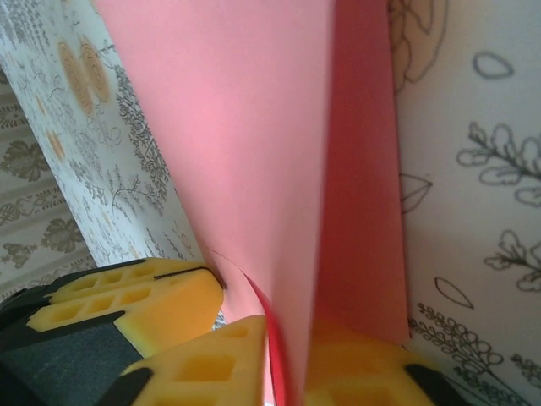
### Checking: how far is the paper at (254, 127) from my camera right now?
7.6 centimeters, roughly.

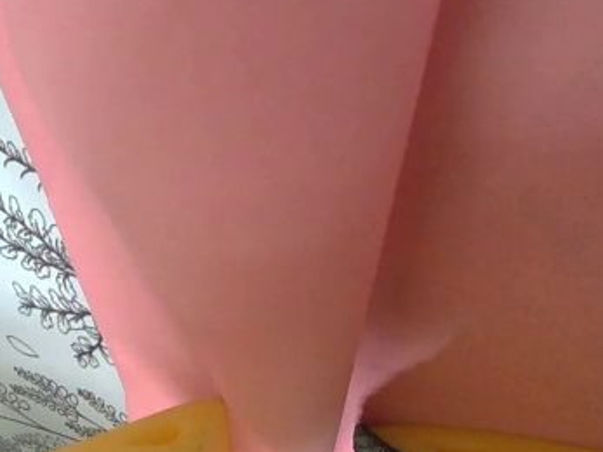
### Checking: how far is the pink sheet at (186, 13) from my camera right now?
6.9 centimeters, roughly.

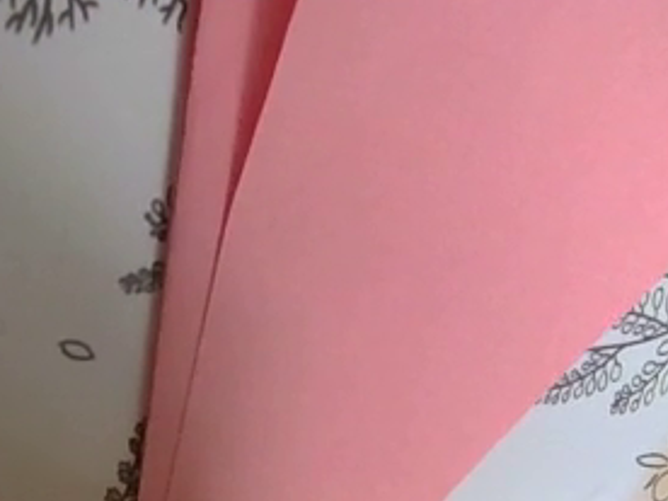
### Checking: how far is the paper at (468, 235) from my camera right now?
10.0 centimeters, roughly.

